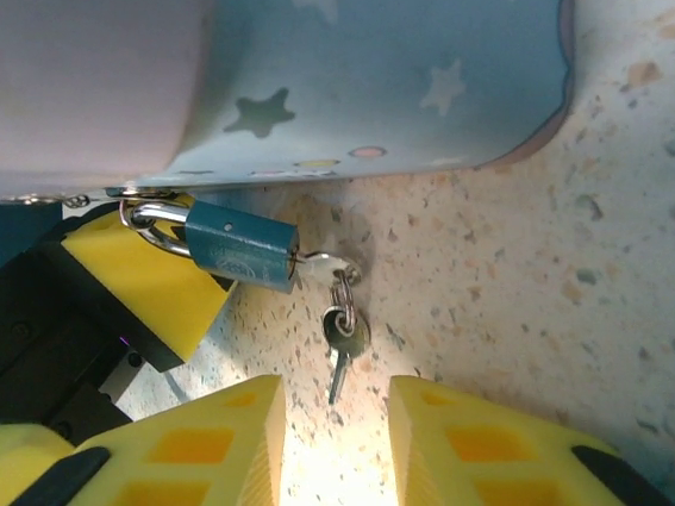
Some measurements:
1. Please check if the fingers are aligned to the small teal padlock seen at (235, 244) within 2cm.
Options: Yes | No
No
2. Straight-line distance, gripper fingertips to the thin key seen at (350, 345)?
2.5cm
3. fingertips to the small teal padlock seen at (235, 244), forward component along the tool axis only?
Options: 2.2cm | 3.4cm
3.4cm
